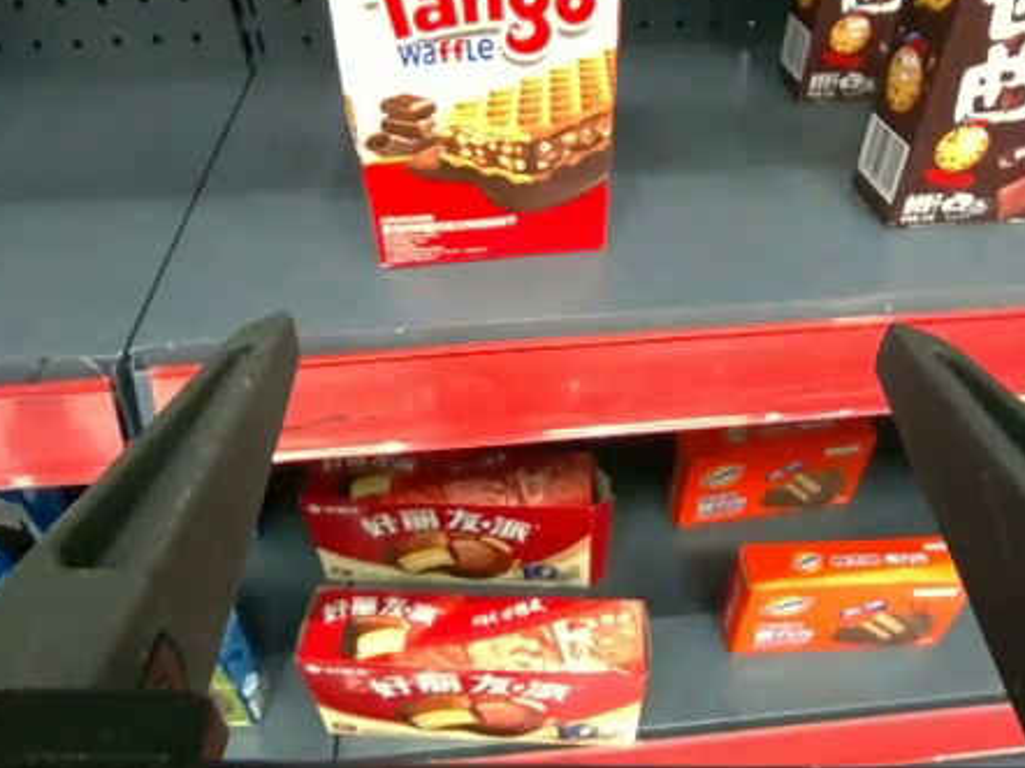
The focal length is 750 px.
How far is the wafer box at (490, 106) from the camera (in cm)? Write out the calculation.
True size ≈ 10.6 cm
Endpoints: (346, 106), (615, 106)
Size in pixels = 615 - 346 = 269 px
Depth = focal length · true size / size in pixels = 750 · 10.6 / 269 = 29.6 cm
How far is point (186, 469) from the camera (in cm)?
9.0
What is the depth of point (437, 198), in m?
0.311
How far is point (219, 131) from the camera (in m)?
0.419
